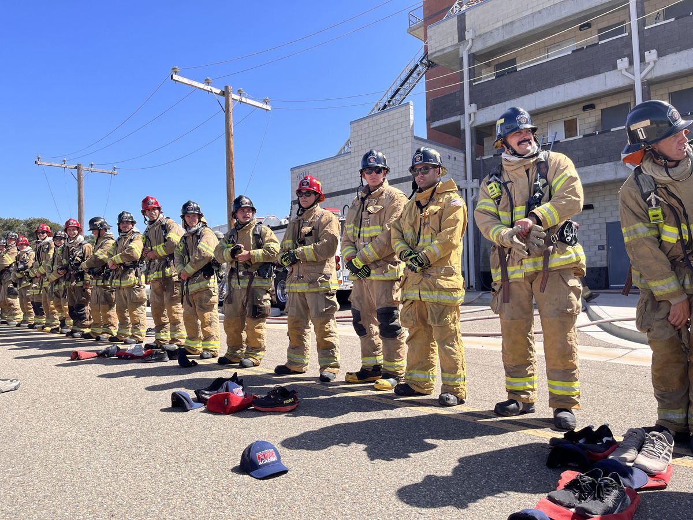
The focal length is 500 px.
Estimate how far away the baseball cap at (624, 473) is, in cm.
254.5
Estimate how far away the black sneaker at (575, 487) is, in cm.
237.7
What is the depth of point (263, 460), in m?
3.014
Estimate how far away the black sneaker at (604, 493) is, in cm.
226.6
